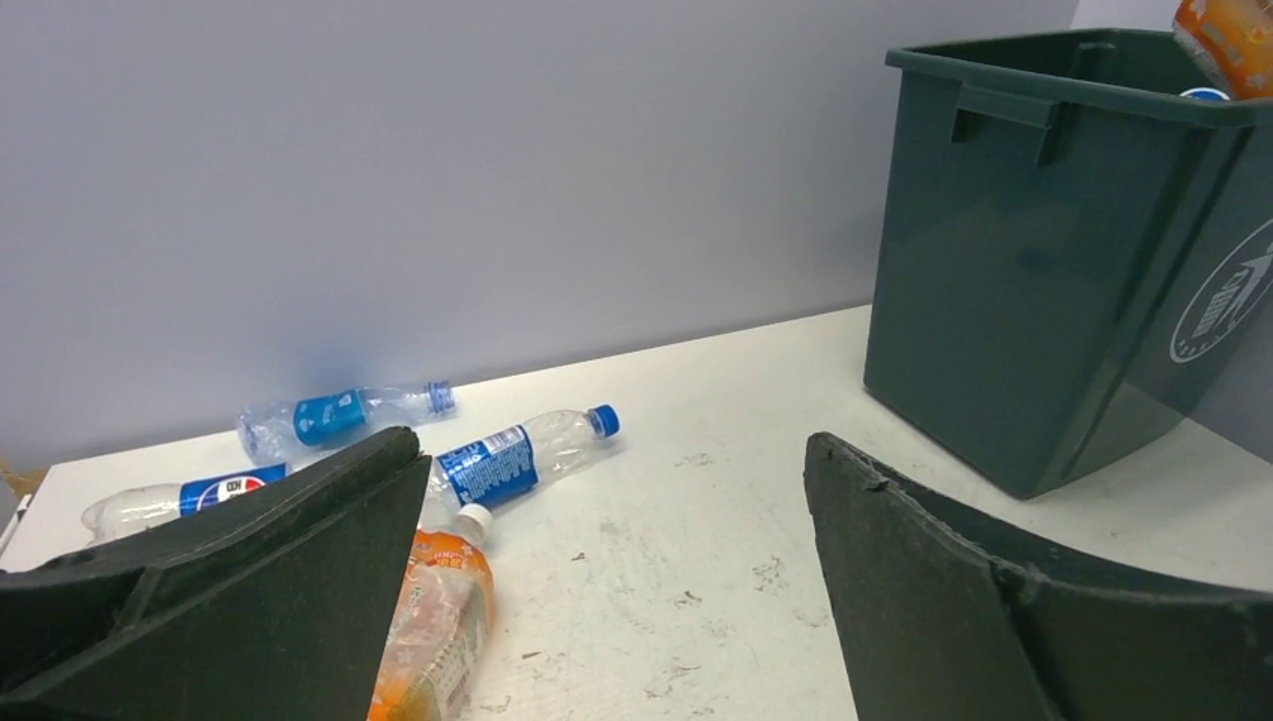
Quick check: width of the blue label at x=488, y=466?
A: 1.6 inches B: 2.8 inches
B
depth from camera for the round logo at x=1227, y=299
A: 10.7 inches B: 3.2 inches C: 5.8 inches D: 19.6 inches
D
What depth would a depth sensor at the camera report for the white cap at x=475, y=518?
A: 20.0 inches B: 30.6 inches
A
